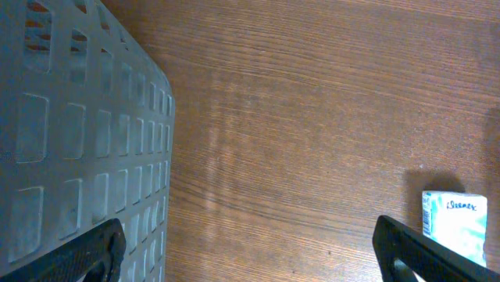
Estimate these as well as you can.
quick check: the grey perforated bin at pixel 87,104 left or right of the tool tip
Left!
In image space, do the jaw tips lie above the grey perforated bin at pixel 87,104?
No.
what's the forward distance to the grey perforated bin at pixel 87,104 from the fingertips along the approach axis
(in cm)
Around 5.5 cm forward.
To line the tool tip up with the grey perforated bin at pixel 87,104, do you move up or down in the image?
Camera frame says up.
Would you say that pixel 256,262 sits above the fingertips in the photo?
No.
